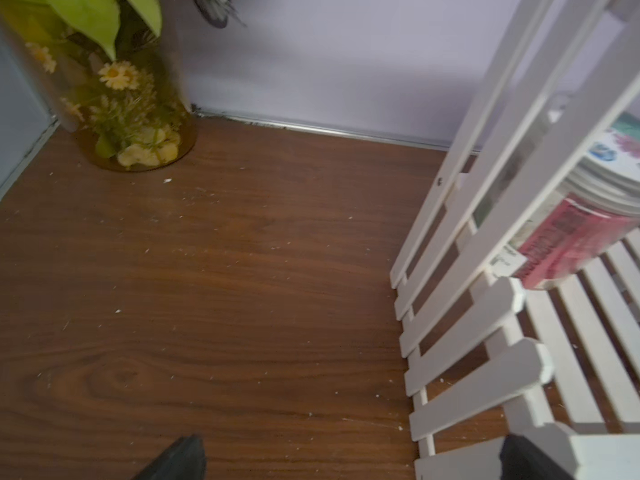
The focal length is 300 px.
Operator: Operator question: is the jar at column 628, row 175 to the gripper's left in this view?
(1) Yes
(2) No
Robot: 2
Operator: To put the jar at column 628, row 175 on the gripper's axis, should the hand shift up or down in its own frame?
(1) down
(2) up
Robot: 2
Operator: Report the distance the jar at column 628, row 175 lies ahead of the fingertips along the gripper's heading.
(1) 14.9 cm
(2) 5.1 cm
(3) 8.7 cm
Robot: 3
